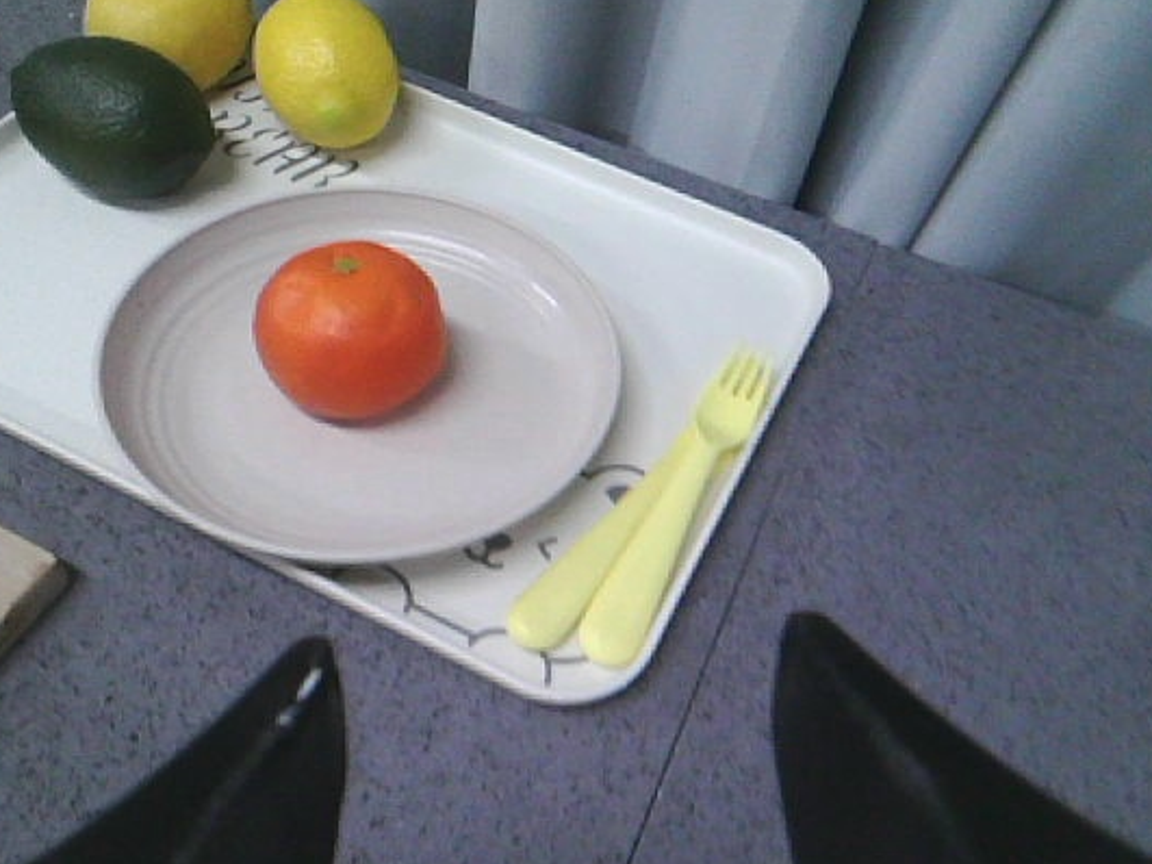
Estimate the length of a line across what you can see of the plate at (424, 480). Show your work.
Physical size ≈ 19.6 cm
Edge pixels: (98, 377), (619, 377)
Size in pixels = 619 − 98 = 521 px
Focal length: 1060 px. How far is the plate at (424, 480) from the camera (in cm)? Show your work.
Distance from the camera = focal length × physical size / size in pixels = 1060 × 19.6 / 521 = 39.9 cm
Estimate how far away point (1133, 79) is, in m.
0.401
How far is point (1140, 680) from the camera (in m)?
0.381
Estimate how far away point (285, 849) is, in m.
0.090
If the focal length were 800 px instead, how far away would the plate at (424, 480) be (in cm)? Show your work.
Distance from the camera = focal length × physical size / size in pixels = 800 × 19.6 / 521 = 30.1 cm
